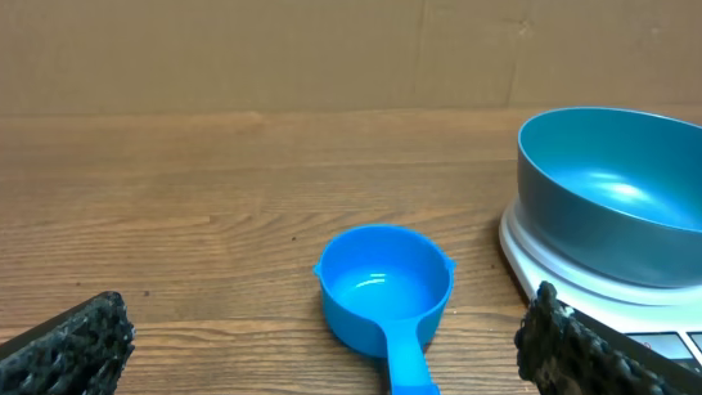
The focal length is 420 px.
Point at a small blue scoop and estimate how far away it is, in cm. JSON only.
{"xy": [382, 269], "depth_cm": 31.4}
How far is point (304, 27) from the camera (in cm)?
56.2
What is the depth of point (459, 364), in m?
0.265
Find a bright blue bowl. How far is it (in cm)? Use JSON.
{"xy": [631, 175], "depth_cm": 35.6}
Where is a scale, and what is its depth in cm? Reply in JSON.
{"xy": [683, 321], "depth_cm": 26.7}
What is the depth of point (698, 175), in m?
0.322
